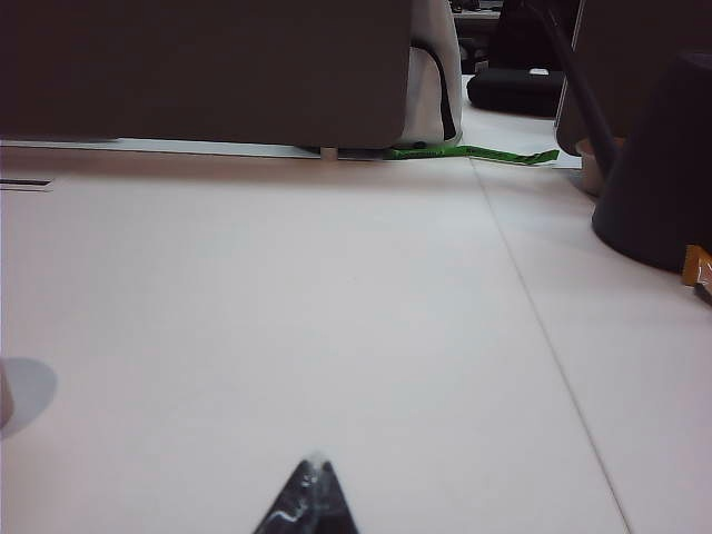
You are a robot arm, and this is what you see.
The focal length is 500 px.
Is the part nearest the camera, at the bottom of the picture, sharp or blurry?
Somewhat blurry
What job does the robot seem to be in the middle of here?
None that's clear
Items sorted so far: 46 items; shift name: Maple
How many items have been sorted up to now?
46 items
How far from the camera would you say the spot at pixel (445, 453) is? Measure in centimetres. No need to be exact. Number only.
28
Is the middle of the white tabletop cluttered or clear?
The middle of the white tabletop is clear.
